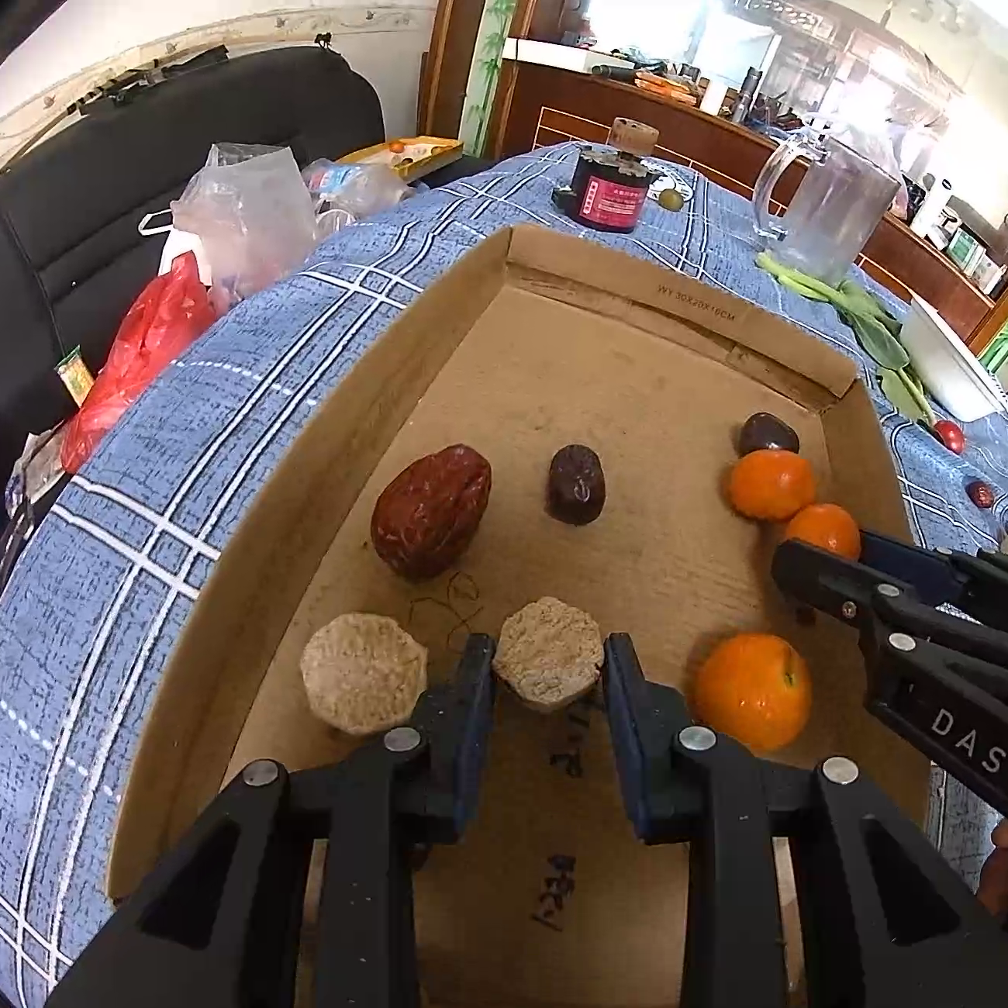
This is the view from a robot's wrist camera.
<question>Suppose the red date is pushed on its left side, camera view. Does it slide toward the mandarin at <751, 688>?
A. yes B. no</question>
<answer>A.</answer>
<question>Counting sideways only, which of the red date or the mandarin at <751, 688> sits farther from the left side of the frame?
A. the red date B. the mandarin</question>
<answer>B.</answer>
